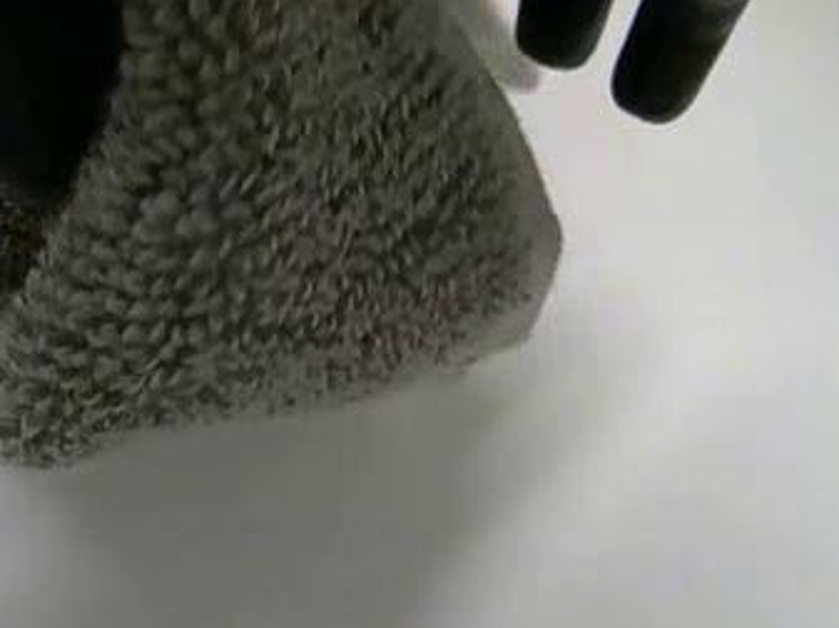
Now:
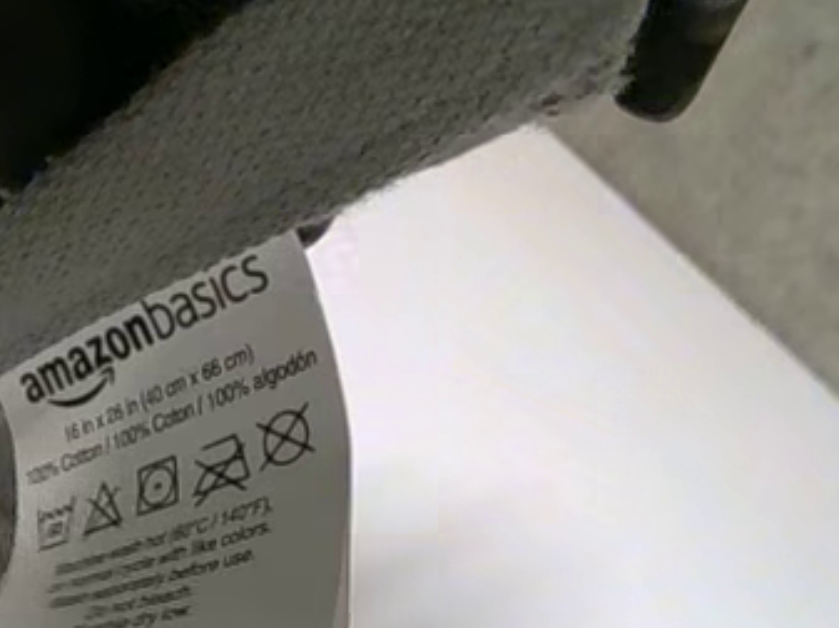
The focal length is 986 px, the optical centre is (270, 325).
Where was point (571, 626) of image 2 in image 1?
[734, 295]
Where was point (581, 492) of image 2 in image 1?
[723, 159]
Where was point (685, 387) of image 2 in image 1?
[816, 50]
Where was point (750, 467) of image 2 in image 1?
out of view
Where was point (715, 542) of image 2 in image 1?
out of view
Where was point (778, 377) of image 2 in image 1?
out of view
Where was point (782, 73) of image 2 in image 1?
out of view
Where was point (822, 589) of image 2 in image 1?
out of view
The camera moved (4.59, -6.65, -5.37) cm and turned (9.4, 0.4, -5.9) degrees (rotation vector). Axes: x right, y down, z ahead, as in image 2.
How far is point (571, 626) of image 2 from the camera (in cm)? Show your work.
Same point in image 1: (734, 295)
Lens distortion: small
With the camera's turn undone = (734, 295) rotated by (-9.4, -0.4, 5.9) degrees = (724, 505)
Parallax in x = 724 − 571 = 153 px
Pixels from centre = 724 − 270 = 454 px
Depth = (focal length × move right − pixels from centre × move ahead) / parallax = (986 × 4.59 − 454 × (-5.37)) / 153 = (4525.74 − (-2437.98)) / 153 = 6963.72 / 153 = 45.5 cm
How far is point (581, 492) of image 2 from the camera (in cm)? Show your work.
Same point in image 1: (723, 159)
Lens distortion: small
With the camera's turn undone = (723, 159) rotated by (-9.4, -0.4, 5.9) degrees = (716, 369)
Parallax in x = 716 − 581 = 135 px
Pixels from centre = 716 − 270 = 446 px
Depth = (focal length × move right − pixels from centre × move ahead) / parallax = (986 × 4.59 − 446 × (-5.37)) / 135 = (4525.74 − (-2395.02)) / 135 = 6920.76 / 135 = 51.3 cm
